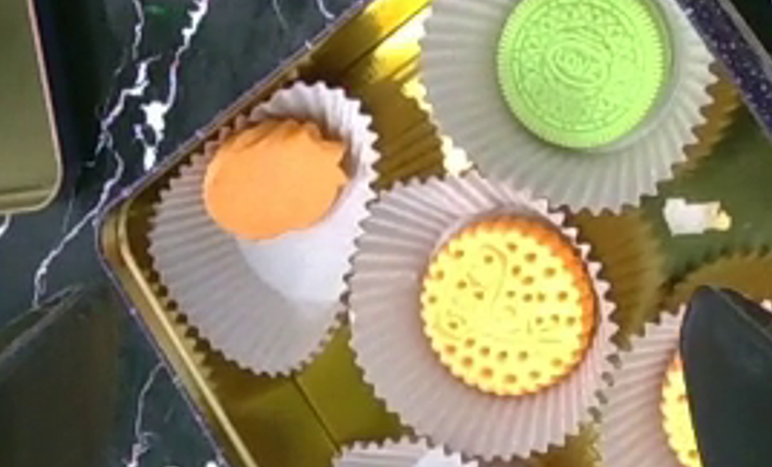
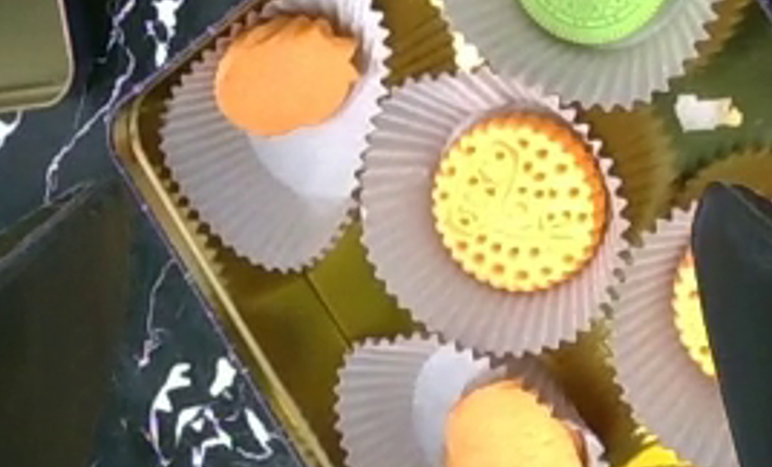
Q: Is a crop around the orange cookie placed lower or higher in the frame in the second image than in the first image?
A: higher
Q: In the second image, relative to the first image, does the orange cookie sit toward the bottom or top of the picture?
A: top
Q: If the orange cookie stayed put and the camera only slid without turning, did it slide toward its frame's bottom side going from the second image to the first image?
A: no
